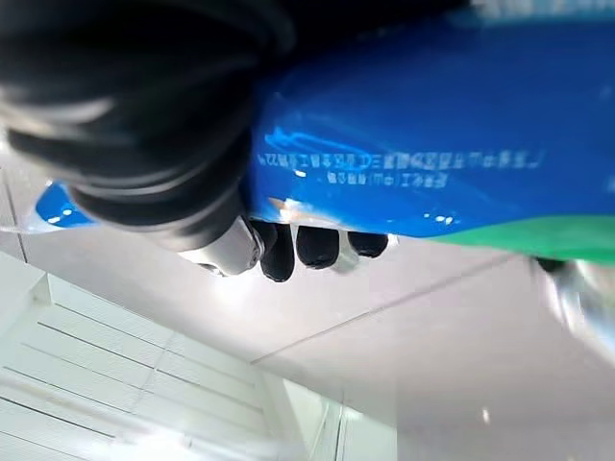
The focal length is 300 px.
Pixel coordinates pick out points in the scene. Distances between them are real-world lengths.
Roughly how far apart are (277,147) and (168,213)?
3.2 cm

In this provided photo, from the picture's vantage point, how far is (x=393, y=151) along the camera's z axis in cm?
6.4

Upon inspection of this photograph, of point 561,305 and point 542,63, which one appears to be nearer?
point 542,63

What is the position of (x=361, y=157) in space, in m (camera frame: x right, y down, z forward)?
(0.016, -0.020, 0.068)

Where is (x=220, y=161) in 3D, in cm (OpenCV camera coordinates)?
(-1.7, -2.0, 7.4)

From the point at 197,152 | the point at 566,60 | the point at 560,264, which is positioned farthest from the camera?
the point at 560,264

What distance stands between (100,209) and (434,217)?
0.080 m

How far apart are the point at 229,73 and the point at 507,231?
68 mm

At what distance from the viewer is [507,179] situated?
58mm

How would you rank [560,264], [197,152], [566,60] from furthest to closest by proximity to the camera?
[560,264]
[197,152]
[566,60]

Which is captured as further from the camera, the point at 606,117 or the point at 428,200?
the point at 428,200

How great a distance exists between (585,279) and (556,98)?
0.180 ft

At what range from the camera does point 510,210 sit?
0.206 feet

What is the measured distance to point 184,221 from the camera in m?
0.076

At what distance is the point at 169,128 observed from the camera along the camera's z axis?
0.191ft

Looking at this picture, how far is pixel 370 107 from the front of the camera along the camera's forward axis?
6.3cm

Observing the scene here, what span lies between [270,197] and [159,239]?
35 millimetres

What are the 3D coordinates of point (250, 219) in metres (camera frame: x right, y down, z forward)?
(-0.015, -0.009, 0.107)

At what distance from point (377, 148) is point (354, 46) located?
0.021 meters

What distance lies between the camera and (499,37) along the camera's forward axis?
0.049 m

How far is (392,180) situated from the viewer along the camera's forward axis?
69 millimetres

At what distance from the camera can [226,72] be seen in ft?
0.199

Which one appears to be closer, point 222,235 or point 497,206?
point 497,206
